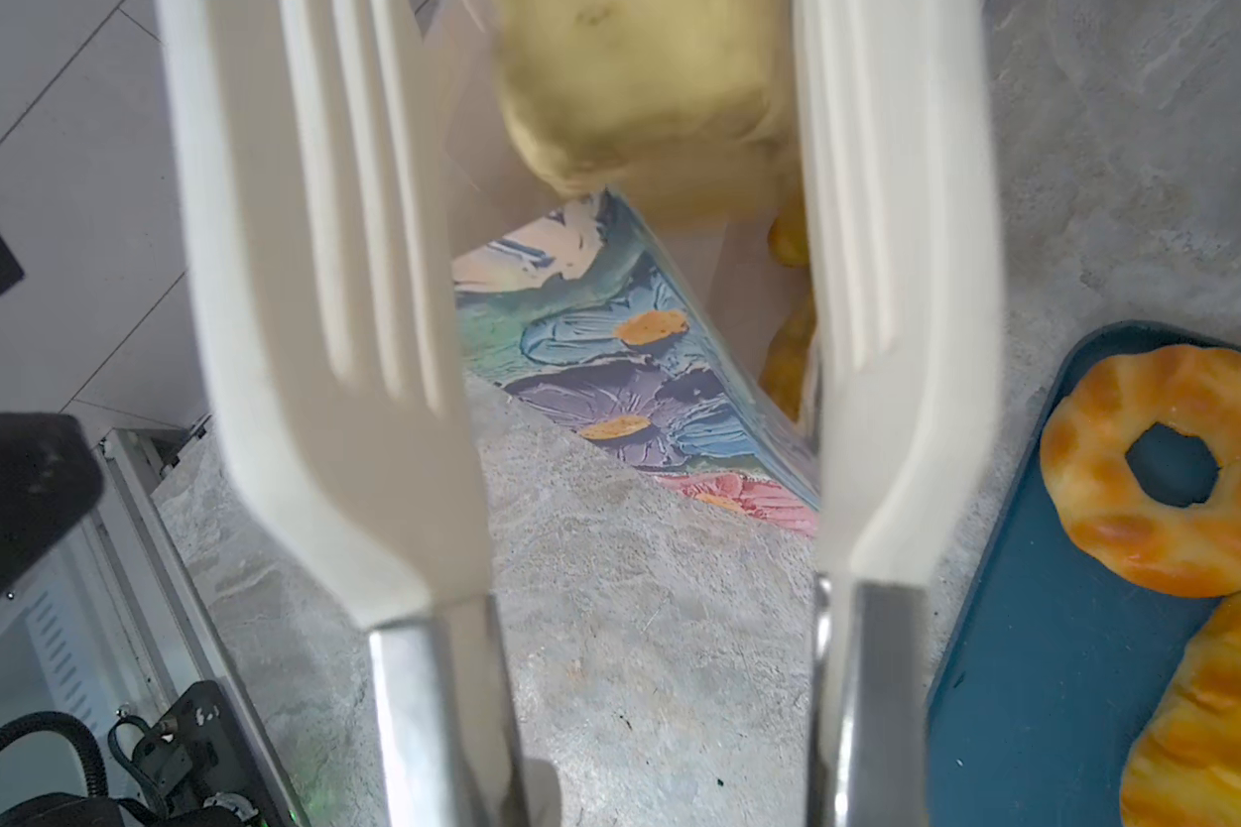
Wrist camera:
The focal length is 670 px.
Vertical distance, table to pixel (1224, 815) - 5.0 cm
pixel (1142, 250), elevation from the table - 0.0 cm
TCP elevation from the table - 26.9 cm
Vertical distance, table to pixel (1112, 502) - 3.0 cm
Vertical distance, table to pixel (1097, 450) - 2.8 cm
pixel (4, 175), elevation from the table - 15.3 cm
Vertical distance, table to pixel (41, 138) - 15.2 cm
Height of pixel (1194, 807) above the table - 4.8 cm
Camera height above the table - 36.8 cm
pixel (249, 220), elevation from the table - 33.3 cm
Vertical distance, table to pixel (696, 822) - 0.0 cm
